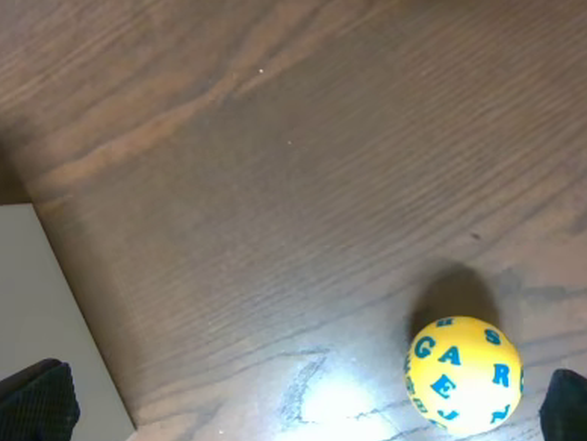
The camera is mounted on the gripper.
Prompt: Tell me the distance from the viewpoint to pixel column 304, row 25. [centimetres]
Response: About 31.8 centimetres.

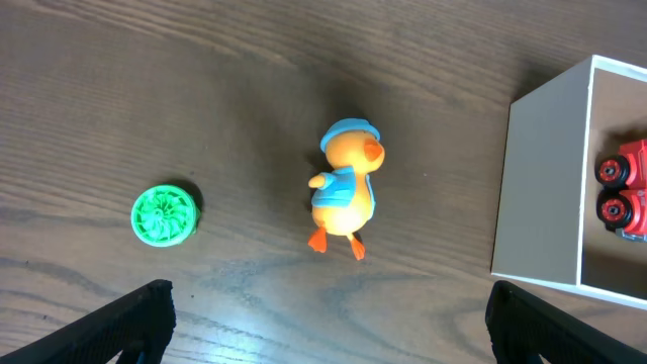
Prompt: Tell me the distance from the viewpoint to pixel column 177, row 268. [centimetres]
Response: About 29.2 centimetres.

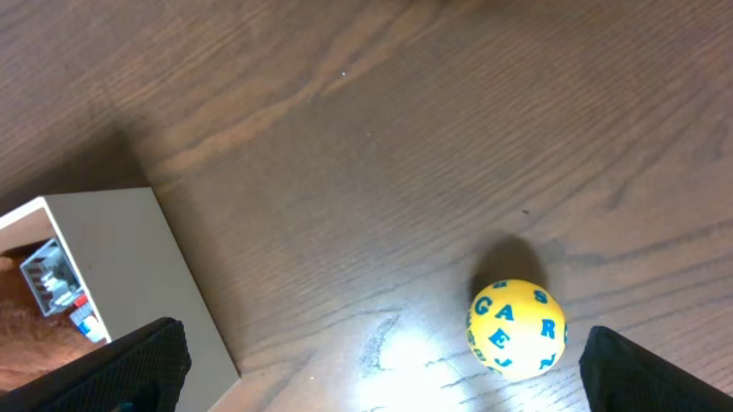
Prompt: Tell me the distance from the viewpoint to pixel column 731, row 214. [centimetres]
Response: About 28.1 centimetres.

